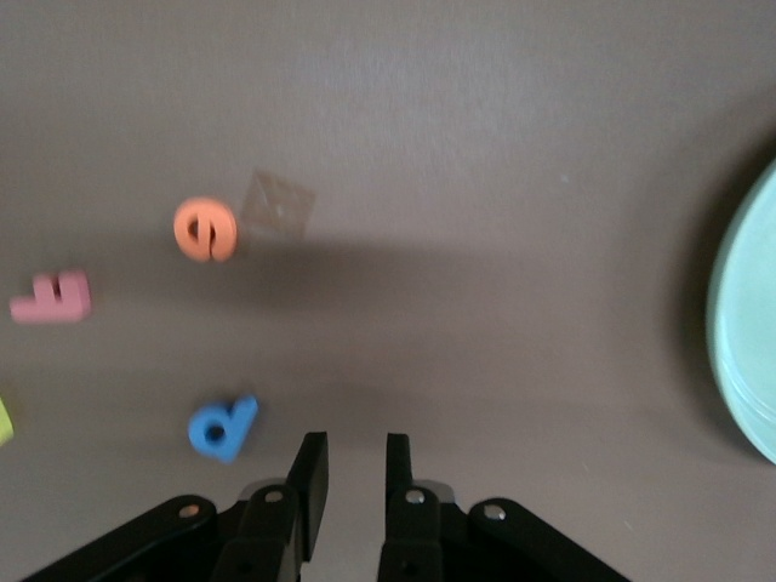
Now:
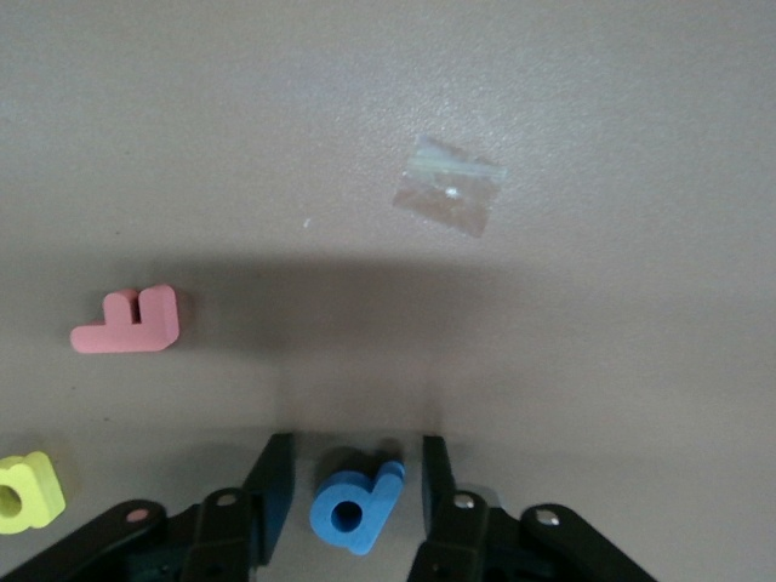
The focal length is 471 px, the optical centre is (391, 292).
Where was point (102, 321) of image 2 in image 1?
[33, 299]
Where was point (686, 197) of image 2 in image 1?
[443, 216]
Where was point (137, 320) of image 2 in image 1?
[59, 299]
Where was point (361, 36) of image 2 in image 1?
[211, 103]
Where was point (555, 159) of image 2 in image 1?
[351, 189]
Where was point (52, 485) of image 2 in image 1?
[5, 417]
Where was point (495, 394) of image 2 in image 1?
[317, 351]
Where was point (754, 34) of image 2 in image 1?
[481, 109]
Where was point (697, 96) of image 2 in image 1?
[446, 148]
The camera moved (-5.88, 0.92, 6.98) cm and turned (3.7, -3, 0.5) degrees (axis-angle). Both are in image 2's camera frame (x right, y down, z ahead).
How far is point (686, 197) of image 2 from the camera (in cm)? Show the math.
In image 1: (443, 216)
Lens distortion: small
Corrected for the turn = (443, 216) rotated by (-3.7, 3, -0.5) degrees = (467, 246)
Parallax in x = 467 − 686 = -219 px
Pixels from centre = 467 − 391 = 76 px
Depth = (focal length × move right − pixels from centre × move ahead) ÷ parallax = (471 × (-5.88) − 76 × 6.98) ÷ (-219) = (-2769.48 − 530.48) ÷ (-219) = -3299.96 ÷ (-219) = 15.1 cm
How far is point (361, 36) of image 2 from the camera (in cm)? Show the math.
In image 1: (211, 103)
Lens distortion: small
Corrected for the turn = (211, 103) rotated by (-3.7, 3, -0.5) degrees = (241, 142)
Parallax in x = 241 − 361 = -120 px
Pixels from centre = 241 − 391 = -150 px
Depth = (focal length × move right − pixels from centre × move ahead) ÷ parallax = (471 × (-5.88) − (-150) × 6.98) ÷ (-120) = (-2769.48 − (-1047)) ÷ (-120) = -1722.48 ÷ (-120) = 14.4 cm
